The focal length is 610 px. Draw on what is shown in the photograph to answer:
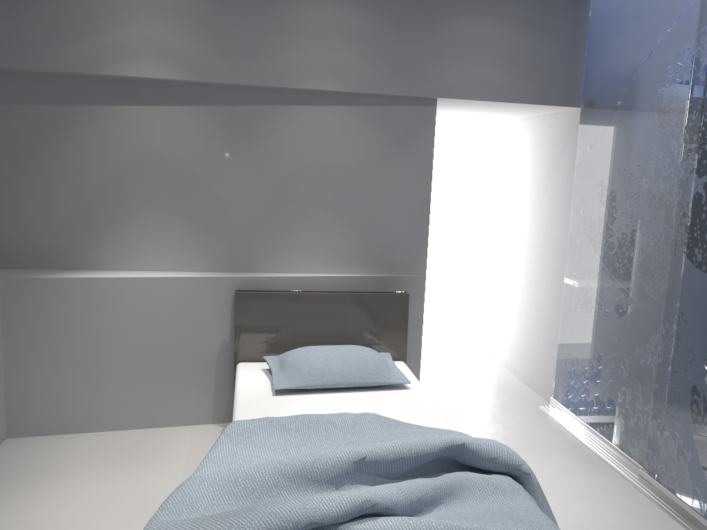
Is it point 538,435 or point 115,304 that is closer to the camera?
point 115,304

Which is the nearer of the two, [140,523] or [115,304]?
[140,523]

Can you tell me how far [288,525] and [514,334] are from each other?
11.4 ft

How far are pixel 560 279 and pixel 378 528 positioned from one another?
2775 mm

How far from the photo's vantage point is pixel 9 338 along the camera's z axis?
330 cm

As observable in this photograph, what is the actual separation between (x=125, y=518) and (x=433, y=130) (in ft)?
8.80

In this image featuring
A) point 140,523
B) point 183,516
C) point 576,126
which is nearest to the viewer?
point 183,516

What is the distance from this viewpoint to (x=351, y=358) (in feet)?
10.6

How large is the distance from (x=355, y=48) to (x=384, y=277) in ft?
4.51

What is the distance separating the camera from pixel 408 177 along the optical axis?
379cm

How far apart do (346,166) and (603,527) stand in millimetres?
2339

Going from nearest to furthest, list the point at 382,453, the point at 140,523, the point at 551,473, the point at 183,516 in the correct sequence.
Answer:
the point at 183,516, the point at 382,453, the point at 140,523, the point at 551,473

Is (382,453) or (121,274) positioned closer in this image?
(382,453)

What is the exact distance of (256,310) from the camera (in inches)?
139

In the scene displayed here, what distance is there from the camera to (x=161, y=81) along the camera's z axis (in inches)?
137

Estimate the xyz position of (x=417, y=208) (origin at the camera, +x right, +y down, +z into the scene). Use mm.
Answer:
(400, -352, 3832)

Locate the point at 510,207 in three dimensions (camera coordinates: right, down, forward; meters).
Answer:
(1.27, -0.47, 4.96)

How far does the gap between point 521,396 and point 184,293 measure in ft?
8.07

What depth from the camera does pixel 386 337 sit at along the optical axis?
369 cm

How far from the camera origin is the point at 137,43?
334 centimetres

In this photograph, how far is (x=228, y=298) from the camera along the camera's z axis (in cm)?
359

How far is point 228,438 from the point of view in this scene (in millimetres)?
2414

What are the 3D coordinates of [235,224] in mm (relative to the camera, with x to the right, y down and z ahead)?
(-705, -242, 3665)
